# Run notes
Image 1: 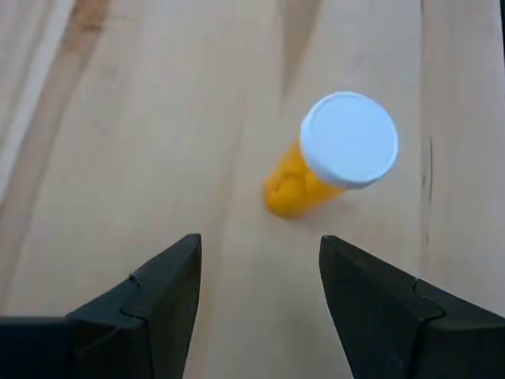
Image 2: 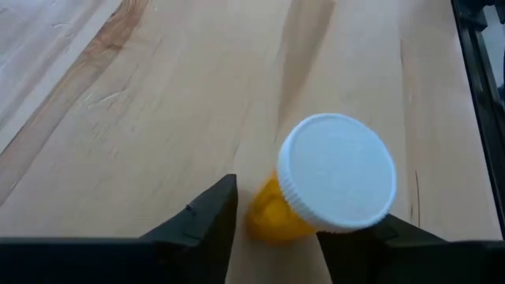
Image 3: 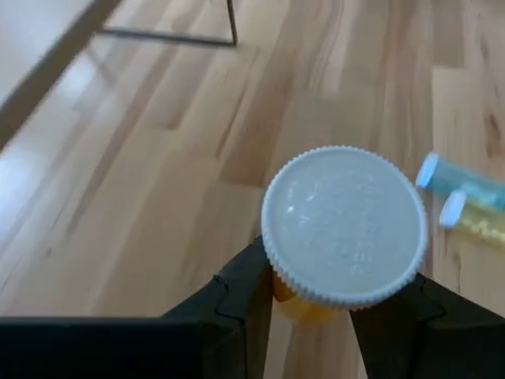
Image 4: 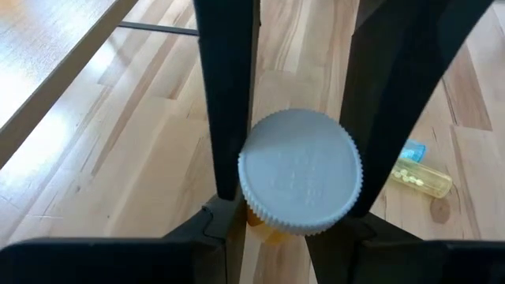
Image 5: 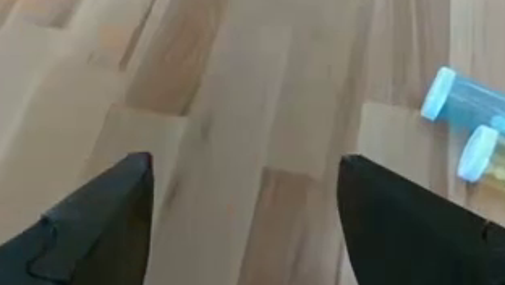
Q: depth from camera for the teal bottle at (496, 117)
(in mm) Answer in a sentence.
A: Along the camera's viewing axis, the teal bottle at (496, 117) is 258 mm out.
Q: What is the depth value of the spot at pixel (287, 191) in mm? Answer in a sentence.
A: The picture puts the spot at pixel (287, 191) at a depth of 257 mm.
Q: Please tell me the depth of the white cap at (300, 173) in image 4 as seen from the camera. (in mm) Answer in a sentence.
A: The white cap at (300, 173) in image 4 is at a depth of 64 mm.
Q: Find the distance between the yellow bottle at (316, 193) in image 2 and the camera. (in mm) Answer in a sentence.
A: From the look of it, the yellow bottle at (316, 193) in image 2 is 53 mm from the camera.
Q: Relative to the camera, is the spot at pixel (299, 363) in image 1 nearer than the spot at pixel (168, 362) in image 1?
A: No.
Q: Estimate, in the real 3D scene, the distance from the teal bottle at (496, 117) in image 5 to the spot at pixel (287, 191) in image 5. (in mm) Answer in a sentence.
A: Taking depth into account, the teal bottle at (496, 117) in image 5 and the spot at pixel (287, 191) in image 5 are 105 mm apart.
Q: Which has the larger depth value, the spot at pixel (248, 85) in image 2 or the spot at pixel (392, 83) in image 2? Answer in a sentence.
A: Of the spot at pixel (248, 85) in image 2 and the spot at pixel (392, 83) in image 2, the one sitting further away is the spot at pixel (392, 83) in image 2.
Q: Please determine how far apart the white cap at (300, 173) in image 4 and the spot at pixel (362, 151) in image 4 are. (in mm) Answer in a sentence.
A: In the real scene, the white cap at (300, 173) in image 4 and the spot at pixel (362, 151) in image 4 are separated by 17 mm, point to point.
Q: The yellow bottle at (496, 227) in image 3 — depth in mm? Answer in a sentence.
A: The range from the camera to the yellow bottle at (496, 227) in image 3 is 226 mm.
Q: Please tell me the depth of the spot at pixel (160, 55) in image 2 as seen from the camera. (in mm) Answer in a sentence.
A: Seen from the camera, the spot at pixel (160, 55) in image 2 lies at a depth of 130 mm.
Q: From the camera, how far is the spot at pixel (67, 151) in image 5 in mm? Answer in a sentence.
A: Seen from the camera, the spot at pixel (67, 151) in image 5 lies at a depth of 266 mm.
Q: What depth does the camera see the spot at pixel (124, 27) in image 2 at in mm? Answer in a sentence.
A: The camera sees the spot at pixel (124, 27) in image 2 at a depth of 132 mm.
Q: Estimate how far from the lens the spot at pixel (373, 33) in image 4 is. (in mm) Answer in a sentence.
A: The scene depth at the spot at pixel (373, 33) in image 4 is 67 mm.
